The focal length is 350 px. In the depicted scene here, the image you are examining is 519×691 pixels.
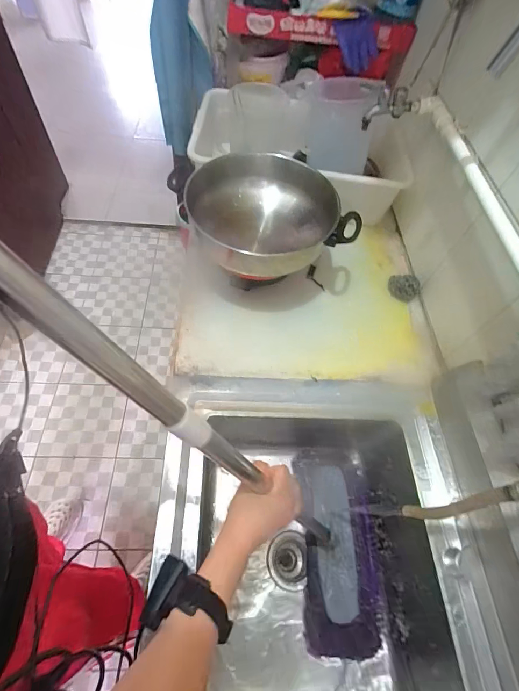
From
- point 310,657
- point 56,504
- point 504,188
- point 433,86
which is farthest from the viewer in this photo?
point 56,504

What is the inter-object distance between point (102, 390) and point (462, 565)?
1.335m

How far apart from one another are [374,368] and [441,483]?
9.91 inches

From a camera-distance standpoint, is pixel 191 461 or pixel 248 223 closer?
pixel 191 461

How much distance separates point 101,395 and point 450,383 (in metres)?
1.304

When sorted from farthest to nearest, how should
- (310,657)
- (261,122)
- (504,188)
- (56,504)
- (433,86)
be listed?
(56,504)
(261,122)
(433,86)
(310,657)
(504,188)

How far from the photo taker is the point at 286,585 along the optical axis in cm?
79.2

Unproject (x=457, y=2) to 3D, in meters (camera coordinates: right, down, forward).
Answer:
(0.408, -0.709, 0.681)

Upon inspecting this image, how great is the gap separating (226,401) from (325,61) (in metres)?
1.085

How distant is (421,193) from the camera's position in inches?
34.59

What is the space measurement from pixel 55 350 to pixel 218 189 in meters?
1.144

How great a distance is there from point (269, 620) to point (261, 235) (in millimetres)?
853

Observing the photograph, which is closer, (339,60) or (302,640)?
(302,640)

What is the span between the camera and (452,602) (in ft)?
2.004

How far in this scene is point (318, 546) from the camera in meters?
0.826

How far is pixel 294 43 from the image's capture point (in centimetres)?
99.3

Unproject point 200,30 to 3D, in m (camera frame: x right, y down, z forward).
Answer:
(-0.219, -1.169, 1.204)

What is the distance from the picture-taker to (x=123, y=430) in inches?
55.54

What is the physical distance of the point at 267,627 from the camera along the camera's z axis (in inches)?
29.70

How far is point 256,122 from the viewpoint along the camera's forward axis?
959mm

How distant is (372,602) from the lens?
75.8 centimetres

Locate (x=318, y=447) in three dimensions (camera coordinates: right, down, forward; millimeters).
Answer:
(149, 256, 913)
